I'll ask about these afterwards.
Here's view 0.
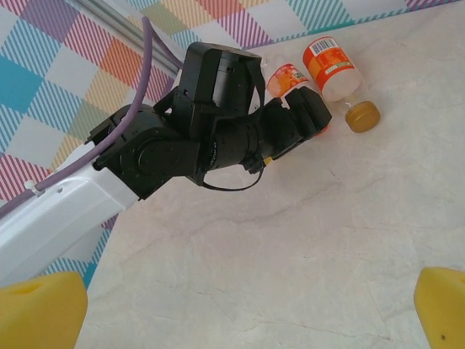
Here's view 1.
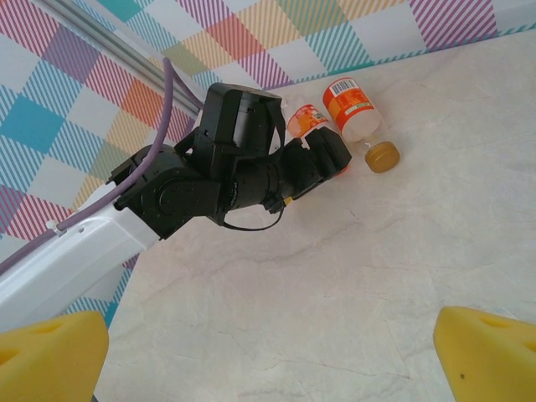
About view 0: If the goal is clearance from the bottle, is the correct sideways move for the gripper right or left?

left

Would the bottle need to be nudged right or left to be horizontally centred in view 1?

left

